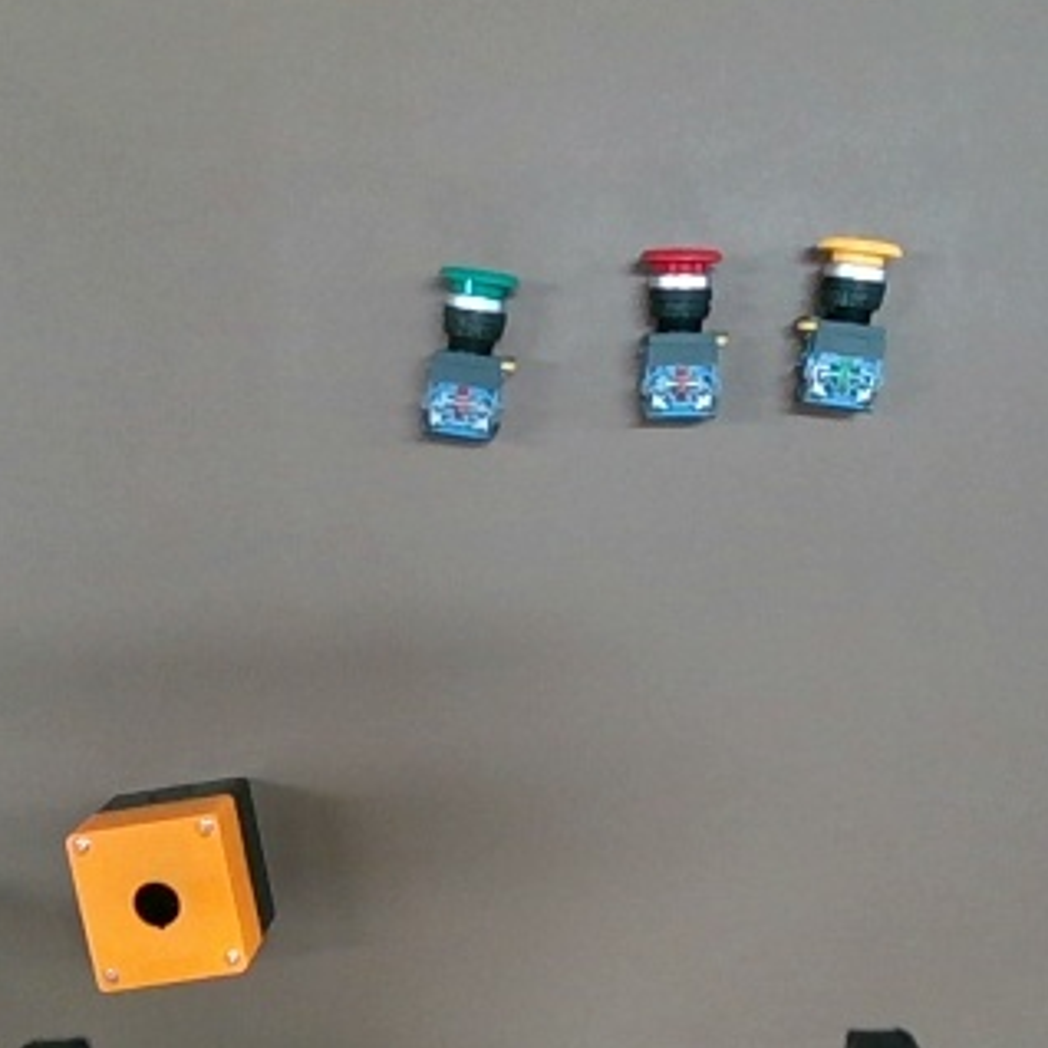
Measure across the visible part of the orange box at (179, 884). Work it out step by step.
Actual span ≈ 8.5 cm
Edges: (79, 902), (264, 869)
Span in the image = √((264 - 79)² + (902 - 869)²) = 188 px
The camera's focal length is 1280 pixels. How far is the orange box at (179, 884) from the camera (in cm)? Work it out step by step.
Depth = focal length · actual span / span in the image = 1280 · 8.5 / 188 = 57.9 cm
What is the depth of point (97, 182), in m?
0.602
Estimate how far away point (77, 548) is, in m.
0.626
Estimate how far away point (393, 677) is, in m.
0.635
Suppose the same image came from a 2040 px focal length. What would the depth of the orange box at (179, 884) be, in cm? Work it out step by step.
Depth = focal length · actual span / span in the image = 2040 · 8.5 / 188 = 92.2 cm
